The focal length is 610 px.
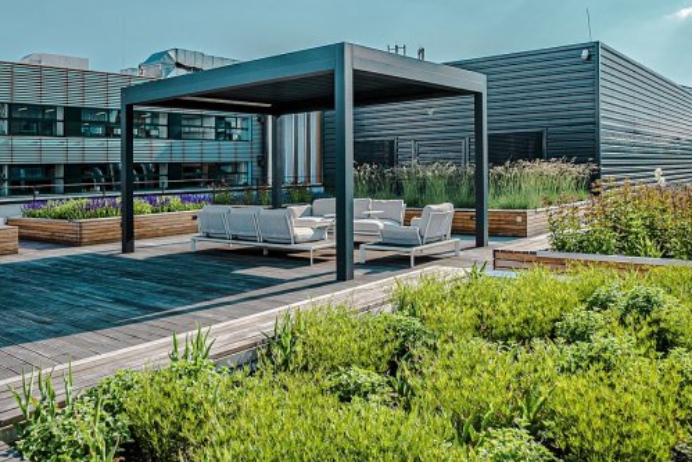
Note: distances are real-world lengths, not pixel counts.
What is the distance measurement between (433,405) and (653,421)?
862 mm

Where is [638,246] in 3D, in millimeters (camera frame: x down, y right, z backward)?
(165, 3285, -6817)

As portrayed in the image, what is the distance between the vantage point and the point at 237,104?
1172cm

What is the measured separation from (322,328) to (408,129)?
1567 cm

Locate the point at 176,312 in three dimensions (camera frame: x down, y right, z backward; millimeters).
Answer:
(773, -1610, -5780)

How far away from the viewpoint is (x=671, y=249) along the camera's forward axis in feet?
21.9

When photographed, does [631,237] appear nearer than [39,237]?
Yes

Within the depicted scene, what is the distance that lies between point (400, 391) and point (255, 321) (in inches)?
63.1

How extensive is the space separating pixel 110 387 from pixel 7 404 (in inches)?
20.4

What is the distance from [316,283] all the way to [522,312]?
345 cm

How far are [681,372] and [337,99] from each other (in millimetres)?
5051

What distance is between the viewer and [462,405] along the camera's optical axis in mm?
2583

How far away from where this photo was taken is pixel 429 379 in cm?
288

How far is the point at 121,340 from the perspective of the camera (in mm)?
4824

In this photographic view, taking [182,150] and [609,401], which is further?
[182,150]

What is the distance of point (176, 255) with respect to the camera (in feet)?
31.6

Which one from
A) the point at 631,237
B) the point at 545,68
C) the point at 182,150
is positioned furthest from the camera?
the point at 182,150

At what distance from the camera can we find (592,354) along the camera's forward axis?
327 centimetres

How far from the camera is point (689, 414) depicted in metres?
2.54

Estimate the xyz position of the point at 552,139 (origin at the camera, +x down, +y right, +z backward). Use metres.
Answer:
(-2.41, 5.41, -15.80)

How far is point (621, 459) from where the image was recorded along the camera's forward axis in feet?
7.30

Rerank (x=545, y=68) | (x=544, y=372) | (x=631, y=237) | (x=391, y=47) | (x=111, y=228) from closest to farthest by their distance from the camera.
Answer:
1. (x=544, y=372)
2. (x=631, y=237)
3. (x=111, y=228)
4. (x=545, y=68)
5. (x=391, y=47)

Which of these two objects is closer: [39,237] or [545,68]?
[39,237]
